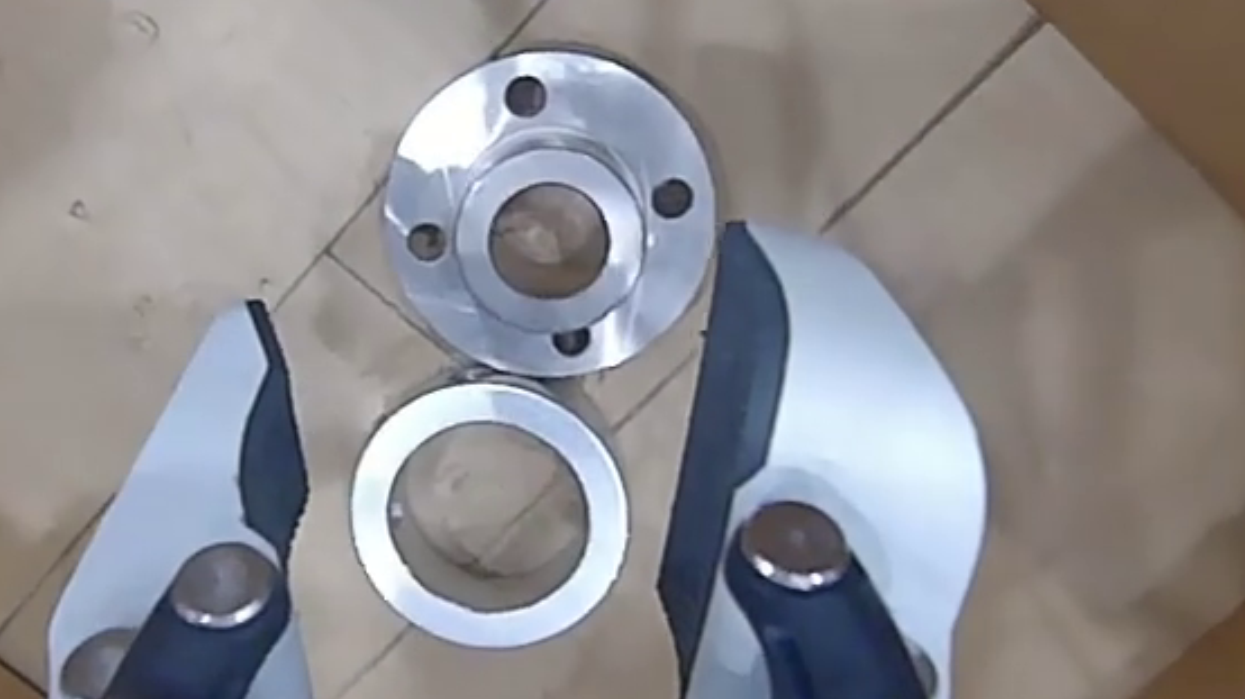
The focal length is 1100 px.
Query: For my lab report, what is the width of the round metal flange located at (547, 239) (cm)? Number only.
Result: 5.9
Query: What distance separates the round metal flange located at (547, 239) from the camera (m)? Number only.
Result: 0.199
